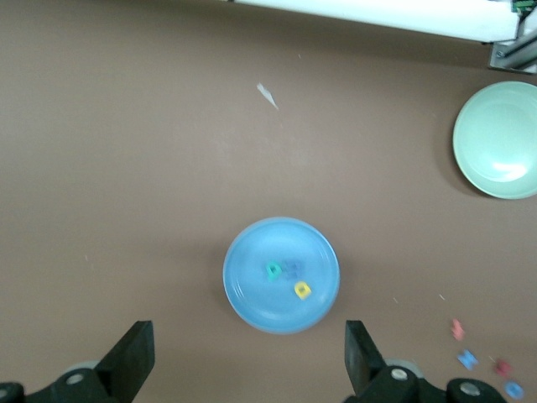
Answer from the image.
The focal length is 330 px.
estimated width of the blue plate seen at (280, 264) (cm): 19.7
